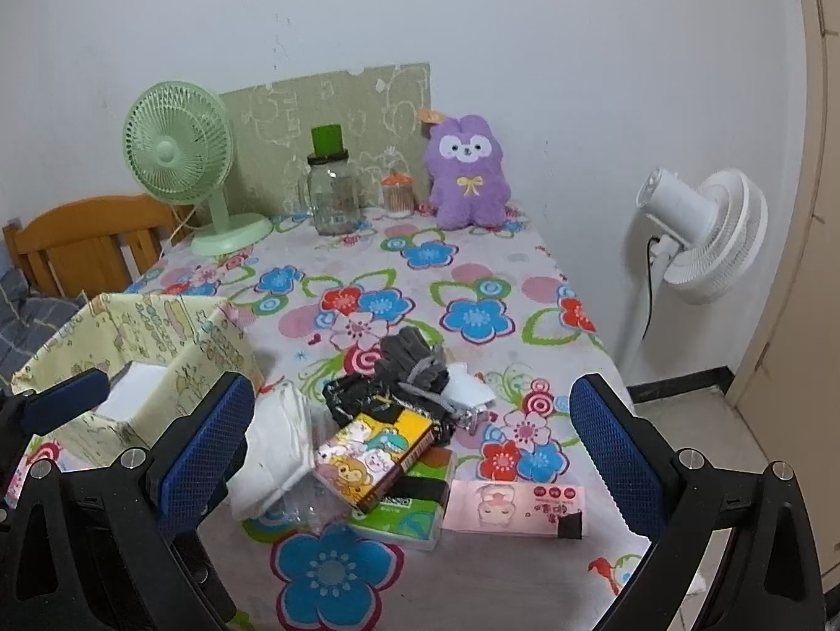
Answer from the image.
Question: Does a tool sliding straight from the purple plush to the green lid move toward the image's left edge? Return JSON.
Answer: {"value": "yes"}

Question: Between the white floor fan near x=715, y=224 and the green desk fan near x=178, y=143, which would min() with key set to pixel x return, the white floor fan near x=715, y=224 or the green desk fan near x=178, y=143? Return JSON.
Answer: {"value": "the green desk fan"}

